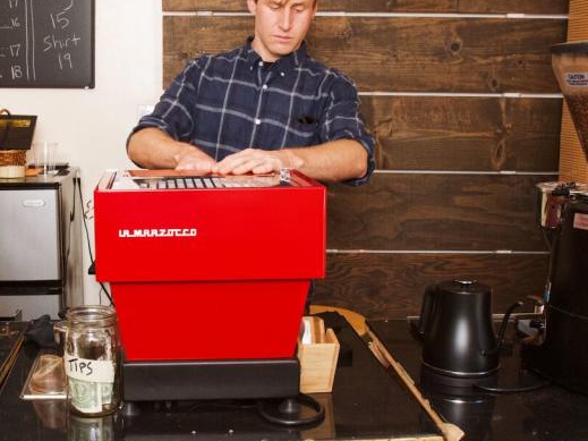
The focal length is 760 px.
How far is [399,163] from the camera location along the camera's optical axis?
3201 mm

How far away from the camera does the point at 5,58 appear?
308cm

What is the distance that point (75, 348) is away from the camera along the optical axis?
45.4 inches

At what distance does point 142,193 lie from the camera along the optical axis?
42.4 inches

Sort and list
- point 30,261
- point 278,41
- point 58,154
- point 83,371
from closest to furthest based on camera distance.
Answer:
1. point 83,371
2. point 278,41
3. point 30,261
4. point 58,154

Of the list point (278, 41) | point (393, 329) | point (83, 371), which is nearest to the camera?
point (83, 371)

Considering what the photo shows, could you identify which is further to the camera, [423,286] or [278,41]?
[423,286]

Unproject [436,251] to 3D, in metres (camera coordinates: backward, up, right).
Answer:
(-3.28, -0.13, 0.60)

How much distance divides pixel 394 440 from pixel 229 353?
28cm

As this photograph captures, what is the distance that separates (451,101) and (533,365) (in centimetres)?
190

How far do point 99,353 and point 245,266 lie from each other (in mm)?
270

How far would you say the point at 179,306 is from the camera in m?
1.14

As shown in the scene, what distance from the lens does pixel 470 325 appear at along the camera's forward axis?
1392 mm

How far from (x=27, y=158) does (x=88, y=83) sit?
16.1 inches

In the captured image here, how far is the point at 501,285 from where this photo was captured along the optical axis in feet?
10.8

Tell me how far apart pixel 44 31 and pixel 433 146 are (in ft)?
5.58

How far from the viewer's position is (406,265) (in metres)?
3.27

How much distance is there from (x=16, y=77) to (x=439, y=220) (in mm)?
1886

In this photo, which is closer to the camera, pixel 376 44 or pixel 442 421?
pixel 442 421

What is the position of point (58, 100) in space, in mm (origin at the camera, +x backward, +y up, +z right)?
(-3158, 515, -1010)

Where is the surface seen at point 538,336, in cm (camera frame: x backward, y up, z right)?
(-147, -22, 45)

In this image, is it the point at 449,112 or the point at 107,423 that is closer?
the point at 107,423

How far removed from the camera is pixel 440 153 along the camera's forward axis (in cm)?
322
